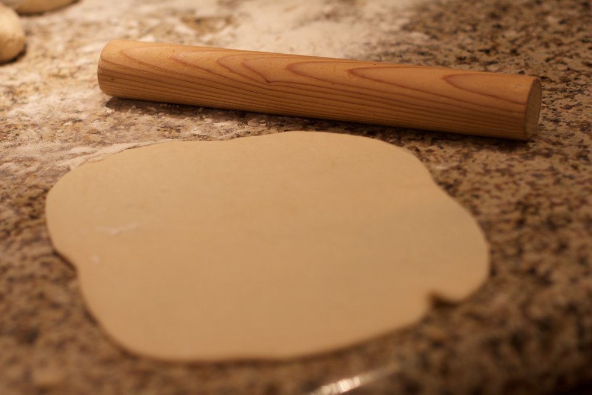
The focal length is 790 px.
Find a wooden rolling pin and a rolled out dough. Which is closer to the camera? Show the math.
Wooden rolling pin: pixel (322, 87), depth ≈ 52.4 cm
Rolled out dough: pixel (263, 244), depth ≈ 42.2 cm
Depths: 42.2 < 52.4
Closer: rolled out dough
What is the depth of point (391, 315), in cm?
38.6
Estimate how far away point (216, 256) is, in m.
0.419
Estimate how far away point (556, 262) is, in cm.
41.4
